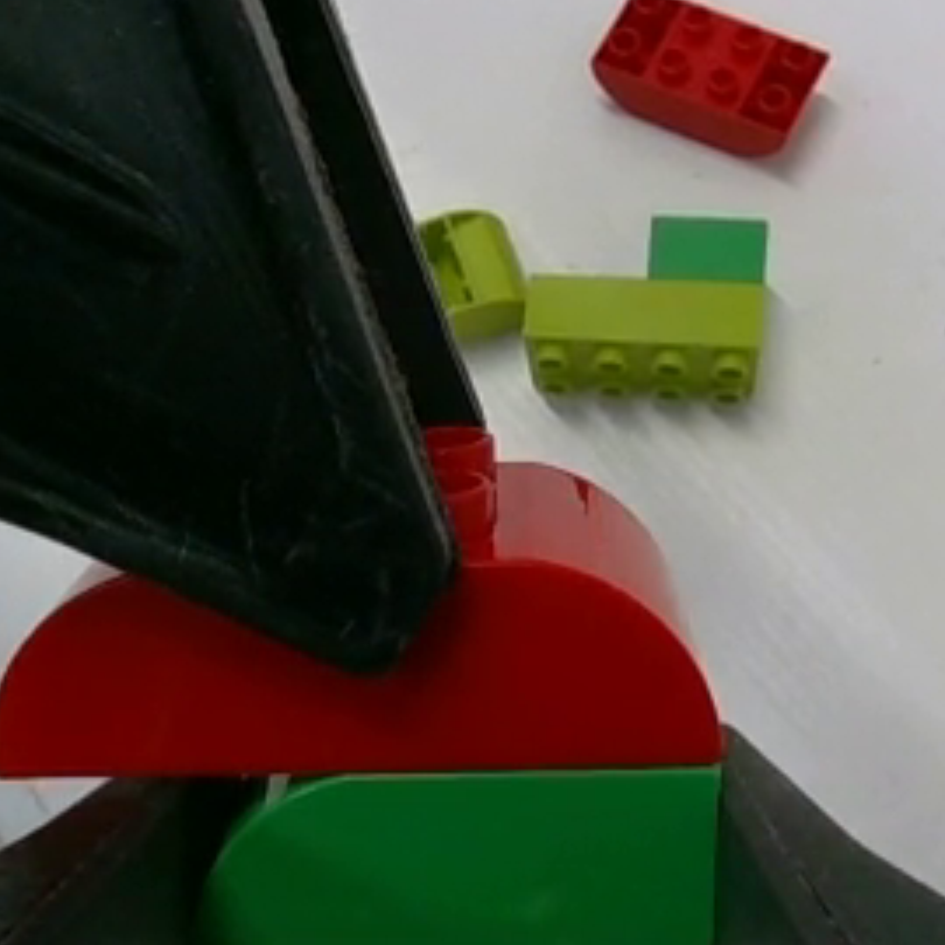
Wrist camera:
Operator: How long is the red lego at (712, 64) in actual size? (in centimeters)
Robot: Approximately 6.3 cm.
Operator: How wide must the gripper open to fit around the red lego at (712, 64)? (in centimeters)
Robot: Approximately 3.7 cm.
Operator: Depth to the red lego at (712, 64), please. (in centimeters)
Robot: Approximately 40.1 cm.
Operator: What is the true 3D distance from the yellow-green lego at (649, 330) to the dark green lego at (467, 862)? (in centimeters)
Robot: Approximately 26.3 cm.
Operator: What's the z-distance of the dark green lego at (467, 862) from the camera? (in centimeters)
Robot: Approximately 12.2 cm.
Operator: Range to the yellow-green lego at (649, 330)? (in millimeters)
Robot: Approximately 365 mm.
